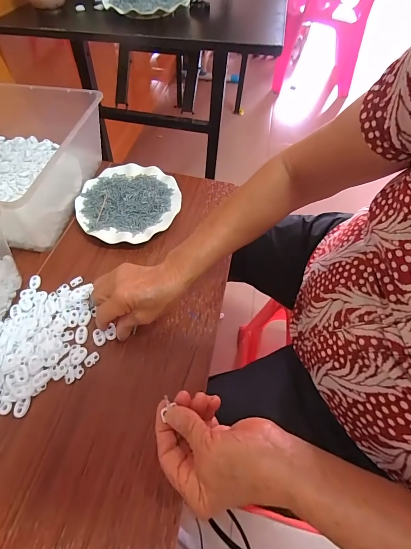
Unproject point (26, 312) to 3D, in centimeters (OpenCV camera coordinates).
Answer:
(-25.4, 4.8, 41.2)

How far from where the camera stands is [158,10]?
0.48 meters

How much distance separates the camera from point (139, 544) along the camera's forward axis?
0.33 m

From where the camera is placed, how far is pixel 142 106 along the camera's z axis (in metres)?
1.82

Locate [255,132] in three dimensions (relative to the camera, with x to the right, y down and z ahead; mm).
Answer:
(313, -910, 1777)

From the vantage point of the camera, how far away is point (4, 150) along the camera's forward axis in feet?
1.78

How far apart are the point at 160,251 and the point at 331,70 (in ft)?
7.16

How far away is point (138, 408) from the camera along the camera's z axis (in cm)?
38.4

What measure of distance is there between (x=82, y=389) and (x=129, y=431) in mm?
74

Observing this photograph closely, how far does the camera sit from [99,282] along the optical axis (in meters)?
0.38

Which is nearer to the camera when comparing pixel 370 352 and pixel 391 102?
pixel 391 102

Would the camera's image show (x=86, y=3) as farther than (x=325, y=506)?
Yes

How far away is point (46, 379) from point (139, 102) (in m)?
1.94

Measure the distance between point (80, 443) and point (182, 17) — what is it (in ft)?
2.38

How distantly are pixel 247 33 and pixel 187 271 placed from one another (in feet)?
4.73

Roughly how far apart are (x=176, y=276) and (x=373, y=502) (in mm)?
241

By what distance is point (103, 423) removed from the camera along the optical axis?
14.73 inches

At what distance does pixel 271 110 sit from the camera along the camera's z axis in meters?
1.74

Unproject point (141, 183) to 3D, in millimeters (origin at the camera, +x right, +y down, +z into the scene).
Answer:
(-124, -176, 529)

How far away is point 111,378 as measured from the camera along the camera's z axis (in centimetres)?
39.4

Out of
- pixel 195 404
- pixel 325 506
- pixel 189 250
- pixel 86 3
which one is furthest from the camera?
pixel 86 3

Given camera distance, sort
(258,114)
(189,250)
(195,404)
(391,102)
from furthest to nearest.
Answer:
(258,114)
(189,250)
(195,404)
(391,102)

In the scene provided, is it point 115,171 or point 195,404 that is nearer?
point 195,404
